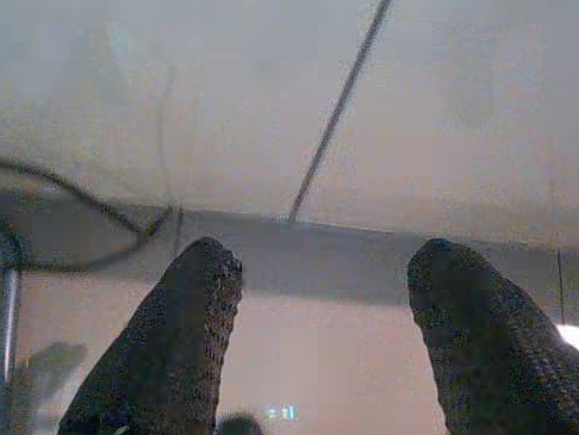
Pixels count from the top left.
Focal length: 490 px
Q1. How far is the surface at (546, 403) from me, looking through this camera (inches)?
A1. 2.4

Q2. farther from camera: the surface at (86, 176) than the surface at (170, 373)?
A2. yes

Q3. Is the surface at (166, 337) farther from the camera than the surface at (404, 140), or is it the other way around?
A3. surface at (404, 140)

Q4. Where along the depth axis is the surface at (462, 49), counting from the camera (inches)?
A4. 11.1

Q5. What's the as-the-crow-flies distance from the surface at (86, 176) to the surface at (137, 95) (inches)?
A5. 9.1

